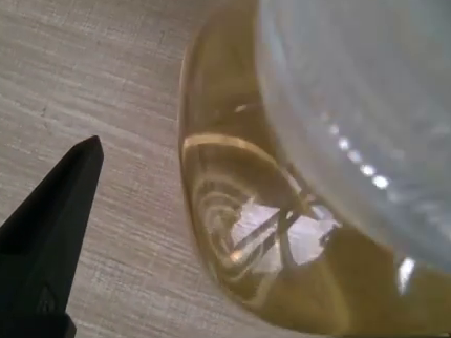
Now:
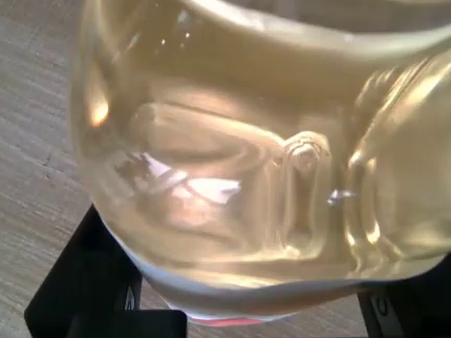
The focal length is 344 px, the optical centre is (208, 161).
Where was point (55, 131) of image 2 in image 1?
[48, 84]
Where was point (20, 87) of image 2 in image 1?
[13, 47]
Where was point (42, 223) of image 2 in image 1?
[45, 166]
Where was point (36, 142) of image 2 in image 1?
[32, 96]
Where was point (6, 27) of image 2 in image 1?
out of view
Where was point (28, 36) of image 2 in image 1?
out of view
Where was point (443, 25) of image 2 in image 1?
out of view
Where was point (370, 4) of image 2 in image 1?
out of view
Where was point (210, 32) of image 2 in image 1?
out of view
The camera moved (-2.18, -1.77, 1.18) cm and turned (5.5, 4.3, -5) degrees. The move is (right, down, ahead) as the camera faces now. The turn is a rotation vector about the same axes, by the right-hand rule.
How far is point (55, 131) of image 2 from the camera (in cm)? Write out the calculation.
In image 1: (48, 84)
Lens distortion: small
With the camera's turn undone = (48, 84) rotated by (-5.5, -4.3, 5) degrees = (25, 101)
Disparity in x = 25 - 55 = -30 px
Pixels from centre = 25 - 208 = -183 px
Depth = (focal length × move right - pixels from centre × move ahead) / disparity = (344 × (-2.18) - (-183) × 1.18) / (-30) = (-749.92 - (-215.94)) / (-30) = -533.98 / (-30) = 17.8 cm
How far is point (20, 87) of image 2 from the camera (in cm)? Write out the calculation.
In image 1: (13, 47)
Lens distortion: small
With the camera's turn undone = (13, 47) rotated by (-5.5, -4.3, 5) degrees = (-7, 61)
Disparity in x = -7 - 20 = -27 px
Pixels from centre = -7 - 208 = -215 px
Depth = (focal length × move right - pixels from centre × move ahead) / disparity = (344 × (-2.18) - (-215) × 1.18) / (-27) = (-749.92 - (-253.7)) / (-27) = -496.22 / (-27) = 18.4 cm
